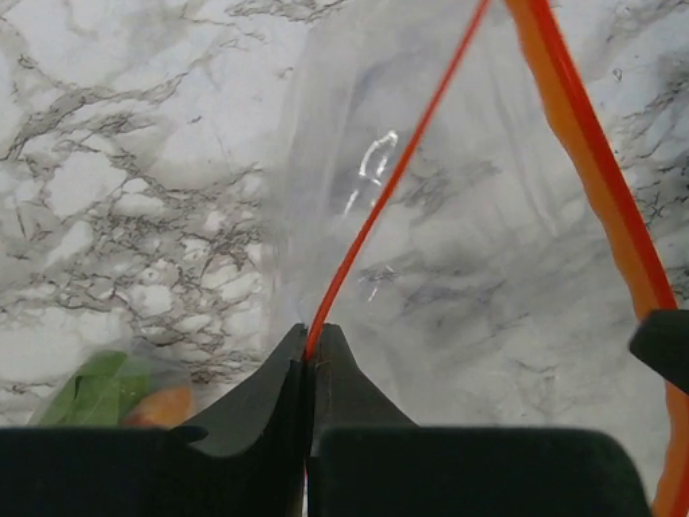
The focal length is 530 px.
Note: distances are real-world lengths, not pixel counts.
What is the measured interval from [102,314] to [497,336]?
0.907 ft

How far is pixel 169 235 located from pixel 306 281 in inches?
3.99

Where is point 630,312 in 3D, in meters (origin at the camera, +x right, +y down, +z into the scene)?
(0.197, 0.037, 0.362)

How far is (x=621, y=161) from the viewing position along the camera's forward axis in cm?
36.4

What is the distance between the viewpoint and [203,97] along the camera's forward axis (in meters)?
0.37

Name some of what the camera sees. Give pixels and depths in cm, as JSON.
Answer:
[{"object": "green leaf", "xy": [94, 391], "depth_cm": 29.5}, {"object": "carrot", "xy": [161, 406], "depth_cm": 31.5}]

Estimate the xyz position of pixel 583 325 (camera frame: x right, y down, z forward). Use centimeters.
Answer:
(16.5, 4.6, 36.2)

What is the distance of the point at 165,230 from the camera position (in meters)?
0.37

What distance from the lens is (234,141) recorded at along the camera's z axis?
14.50 inches

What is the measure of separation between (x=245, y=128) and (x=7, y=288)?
0.669 ft

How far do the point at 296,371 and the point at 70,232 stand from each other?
12.78 inches

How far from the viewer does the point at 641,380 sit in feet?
1.18

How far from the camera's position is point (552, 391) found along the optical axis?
14.23 inches

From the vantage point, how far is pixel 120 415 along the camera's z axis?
30.3cm

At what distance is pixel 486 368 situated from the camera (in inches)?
14.27
